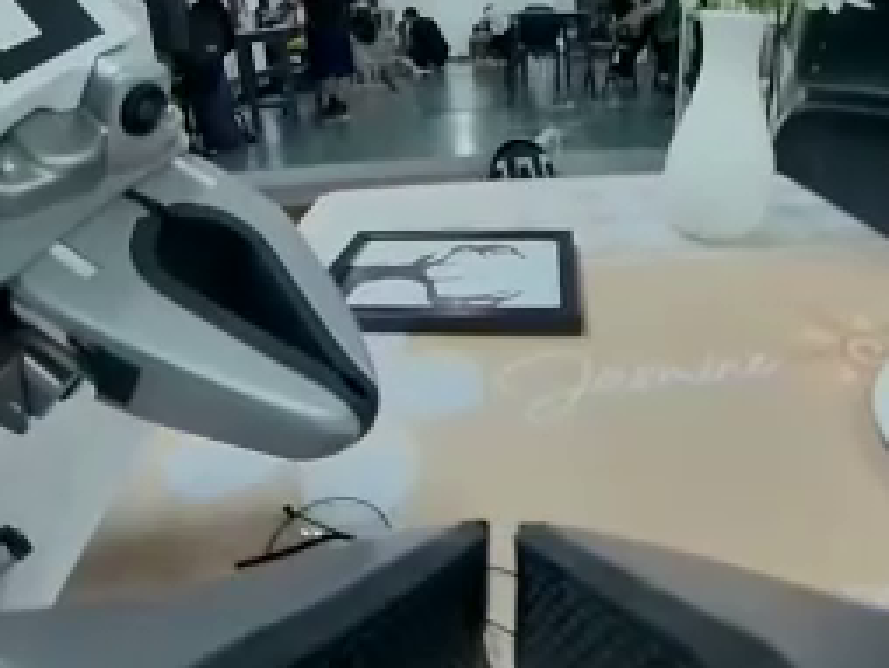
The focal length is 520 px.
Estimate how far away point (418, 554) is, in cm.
9.4
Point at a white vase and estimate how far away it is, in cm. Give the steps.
Pixel: (719, 176)
Edges: (680, 125), (768, 125)
Apparent span = 768 - 680 = 88 px
True span ~ 7.7 cm
Depth = focal length * true span / apparent span = 520 * 7.7 / 88 = 45.5 cm
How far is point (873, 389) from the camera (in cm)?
27.3
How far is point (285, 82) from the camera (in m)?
3.676
